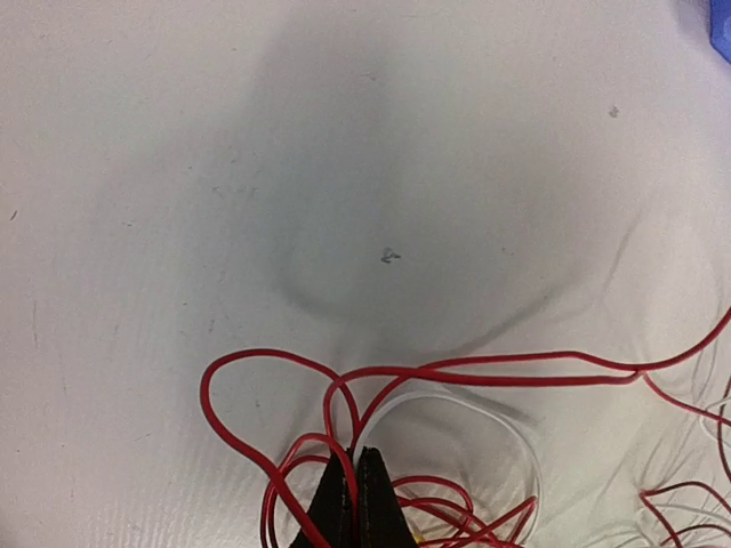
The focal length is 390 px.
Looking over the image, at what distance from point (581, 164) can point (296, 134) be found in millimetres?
85

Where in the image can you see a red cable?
(514, 371)

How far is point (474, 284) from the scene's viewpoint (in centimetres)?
10.4

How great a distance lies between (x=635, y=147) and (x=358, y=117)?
0.299 feet

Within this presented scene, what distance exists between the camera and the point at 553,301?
10.3 centimetres

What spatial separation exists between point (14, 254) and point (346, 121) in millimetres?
128

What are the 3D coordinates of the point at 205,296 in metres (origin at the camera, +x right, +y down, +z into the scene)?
(-0.042, 0.008, 0.105)

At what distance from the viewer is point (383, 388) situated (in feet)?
0.344

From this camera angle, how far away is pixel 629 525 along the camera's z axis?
10.7 cm

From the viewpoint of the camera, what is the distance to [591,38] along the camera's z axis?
9.9cm

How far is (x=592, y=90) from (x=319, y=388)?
0.125 m

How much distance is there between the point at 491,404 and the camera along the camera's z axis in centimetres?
10.4

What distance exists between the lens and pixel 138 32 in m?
0.101

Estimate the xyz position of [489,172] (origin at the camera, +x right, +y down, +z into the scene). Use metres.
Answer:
(0.038, -0.026, 0.102)

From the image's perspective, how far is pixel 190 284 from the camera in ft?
0.343
